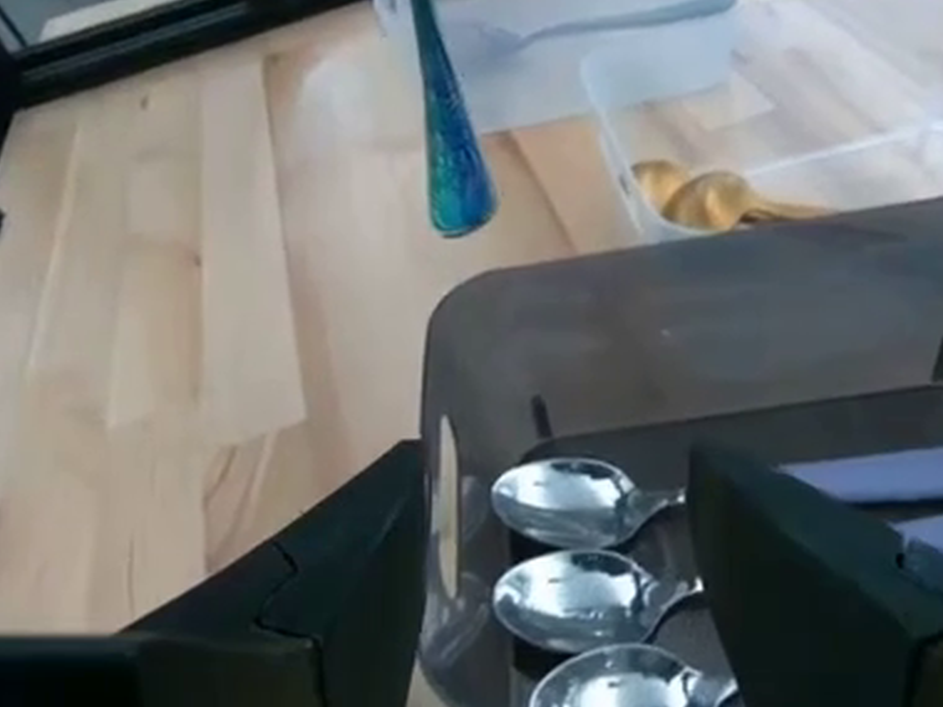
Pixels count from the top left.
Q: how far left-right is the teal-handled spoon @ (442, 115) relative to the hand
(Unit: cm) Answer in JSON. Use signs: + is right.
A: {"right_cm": -2.6}
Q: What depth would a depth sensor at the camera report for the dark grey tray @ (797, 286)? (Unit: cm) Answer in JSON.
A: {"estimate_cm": 26.0}
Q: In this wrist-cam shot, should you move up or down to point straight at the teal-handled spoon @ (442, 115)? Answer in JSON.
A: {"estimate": "up"}
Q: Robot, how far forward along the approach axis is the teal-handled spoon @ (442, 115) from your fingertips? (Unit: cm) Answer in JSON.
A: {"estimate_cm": 14.8}
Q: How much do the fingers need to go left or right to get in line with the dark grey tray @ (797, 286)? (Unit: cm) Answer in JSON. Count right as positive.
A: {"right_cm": 8.7}
